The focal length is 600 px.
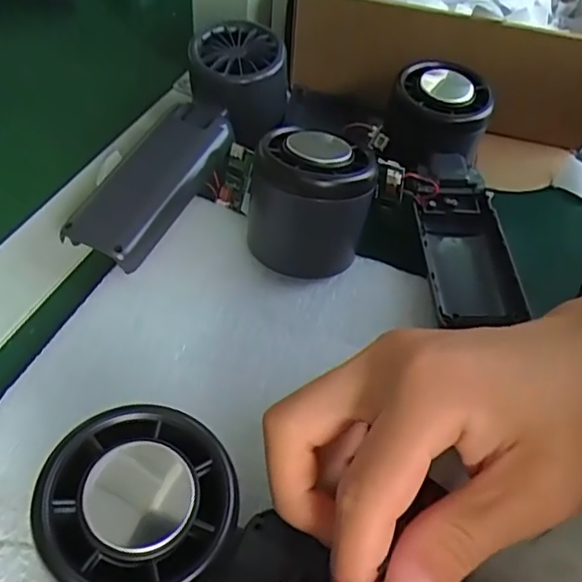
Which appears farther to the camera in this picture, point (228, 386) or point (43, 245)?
point (43, 245)

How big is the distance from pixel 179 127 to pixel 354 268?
11.8 cm

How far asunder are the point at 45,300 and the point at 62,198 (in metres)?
0.08

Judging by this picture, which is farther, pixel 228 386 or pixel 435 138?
pixel 435 138

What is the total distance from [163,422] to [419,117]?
0.22 metres

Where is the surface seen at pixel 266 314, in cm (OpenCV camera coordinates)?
(-1.1, 1.1, 27.6)

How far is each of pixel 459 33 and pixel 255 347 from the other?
0.23 m

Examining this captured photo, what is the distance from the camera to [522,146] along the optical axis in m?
0.39

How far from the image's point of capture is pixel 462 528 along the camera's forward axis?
0.537 ft

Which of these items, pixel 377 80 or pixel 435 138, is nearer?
pixel 435 138

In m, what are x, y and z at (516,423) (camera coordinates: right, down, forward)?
(0.062, 0.037, 0.165)

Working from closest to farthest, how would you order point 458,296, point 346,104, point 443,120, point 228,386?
point 228,386 → point 458,296 → point 443,120 → point 346,104

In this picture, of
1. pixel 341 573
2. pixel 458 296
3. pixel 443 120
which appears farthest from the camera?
pixel 443 120

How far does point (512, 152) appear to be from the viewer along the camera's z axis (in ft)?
1.28

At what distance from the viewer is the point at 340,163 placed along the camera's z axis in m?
0.26

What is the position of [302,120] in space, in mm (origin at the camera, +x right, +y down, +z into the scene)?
(7, -112, 394)

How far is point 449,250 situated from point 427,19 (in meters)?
0.14

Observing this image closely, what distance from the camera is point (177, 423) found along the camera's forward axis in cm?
18.0

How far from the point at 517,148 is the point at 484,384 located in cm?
26.7

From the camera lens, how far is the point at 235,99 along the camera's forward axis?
331 millimetres

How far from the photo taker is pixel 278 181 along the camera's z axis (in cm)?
25.6

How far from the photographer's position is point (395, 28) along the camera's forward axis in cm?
35.9

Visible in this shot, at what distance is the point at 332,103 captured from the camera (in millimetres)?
377
